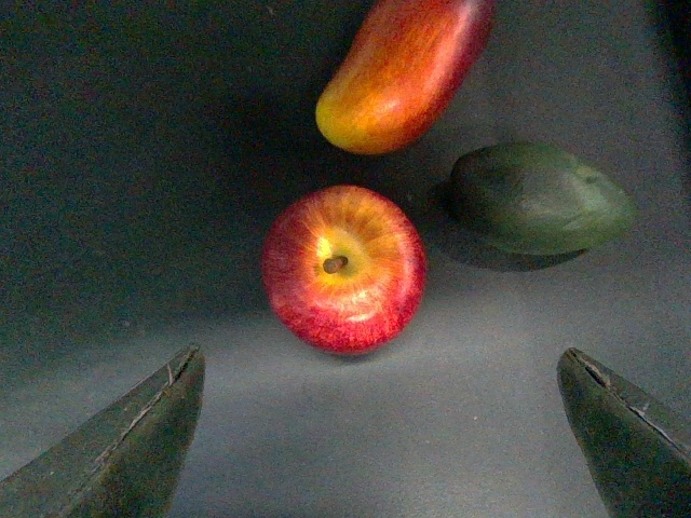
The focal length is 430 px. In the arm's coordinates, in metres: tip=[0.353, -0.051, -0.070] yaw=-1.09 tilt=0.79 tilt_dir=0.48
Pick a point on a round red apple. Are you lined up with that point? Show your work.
Round red apple: pixel (343, 261)
Spot straight below the gripper: (357, 373)
Error right in the image ≈ -0.008 m
Error up in the image ≈ 0.045 m
Image right, in the arm's axes = (cos(yaw), sin(yaw)) = (cos(-1.09), sin(-1.09)) = (0.462, -0.887)
Image up, in the arm's axes = (-sin(yaw), cos(yaw)) = (0.887, 0.462)
Move = error right * image right + error up * image up = -0.008 * (0.462, -0.887) + 0.045 * (0.887, 0.462) = (0.036, 0.028) m
Target = tip + move = (0.353, -0.051) + (0.036, 0.028) = (0.389, -0.023) m
Distance to move = sqrt(0.036^2 + 0.028^2) = 0.046 m
Lined up (within 0.02 m)? 0.046 >= 0.02, so no
